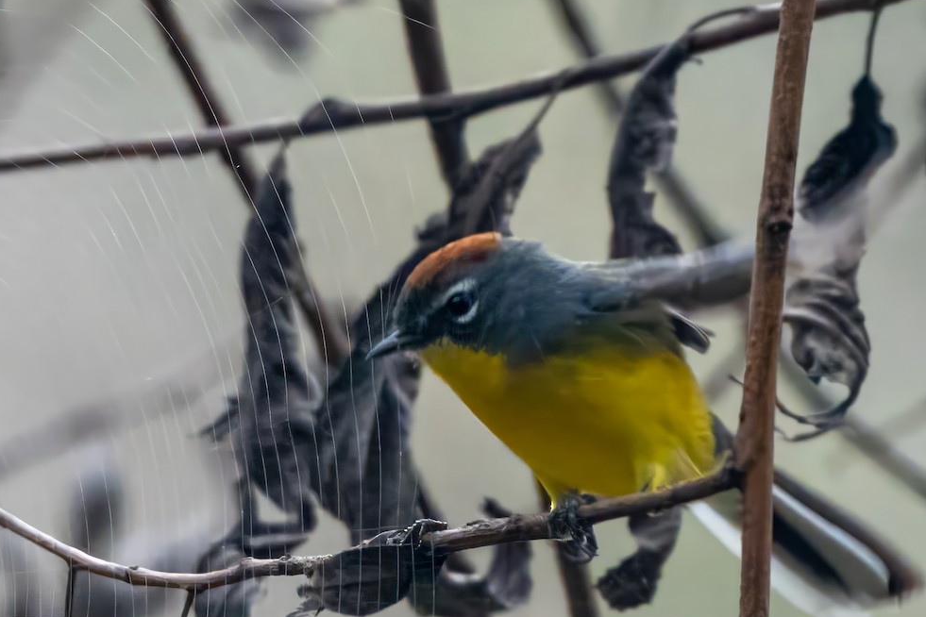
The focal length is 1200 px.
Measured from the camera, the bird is 238 millimetres away.
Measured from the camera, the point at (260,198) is 215 millimetres away.
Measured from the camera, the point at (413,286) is 226 millimetres away.
